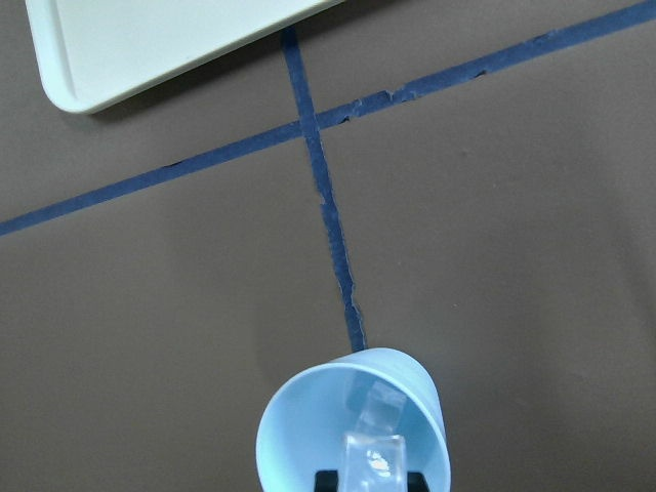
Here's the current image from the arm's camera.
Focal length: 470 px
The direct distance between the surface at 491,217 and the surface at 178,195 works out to 19.0 cm.
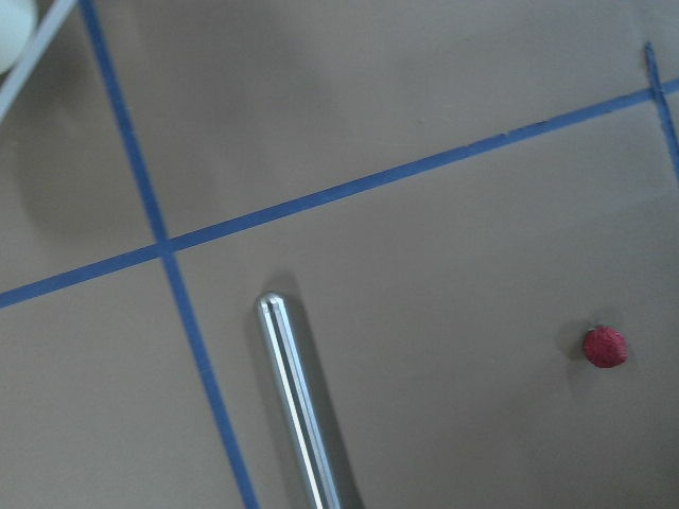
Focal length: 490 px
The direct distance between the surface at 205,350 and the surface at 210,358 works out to 0.7 cm.
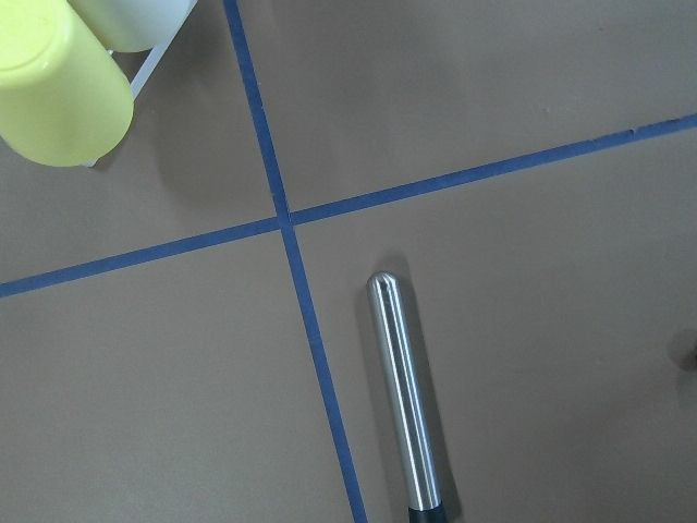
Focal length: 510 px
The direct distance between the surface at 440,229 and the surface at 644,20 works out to 21.2 cm.
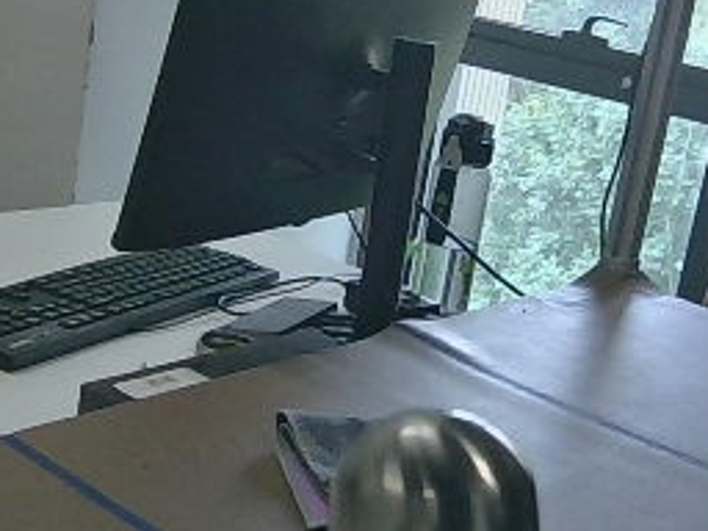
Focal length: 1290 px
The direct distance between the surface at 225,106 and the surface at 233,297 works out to 38.7 cm.
